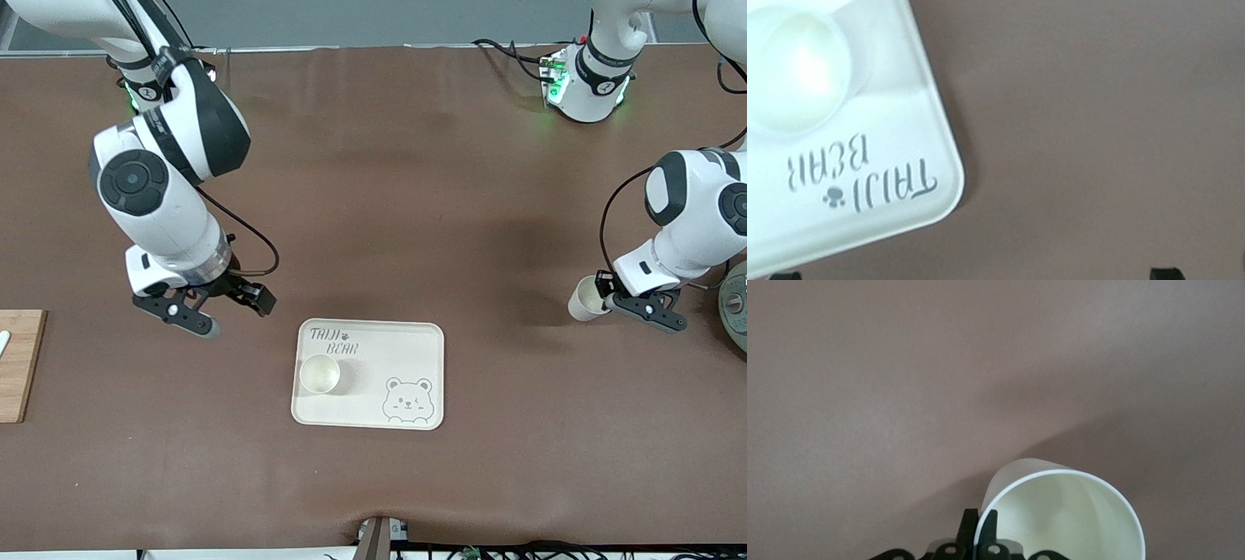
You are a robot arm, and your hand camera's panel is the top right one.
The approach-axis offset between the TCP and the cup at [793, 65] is 25.0 cm.
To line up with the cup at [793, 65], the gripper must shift left.
